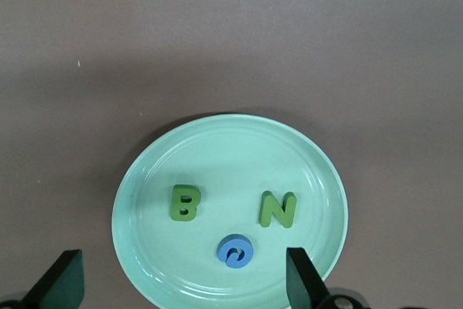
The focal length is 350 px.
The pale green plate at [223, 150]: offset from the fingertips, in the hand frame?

0.026 m right / 0.027 m up / 0.132 m forward

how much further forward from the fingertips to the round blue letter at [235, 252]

0.139 m

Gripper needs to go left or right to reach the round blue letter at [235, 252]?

Right

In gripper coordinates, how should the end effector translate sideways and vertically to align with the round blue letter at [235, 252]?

0.037 m right / 0.068 m down

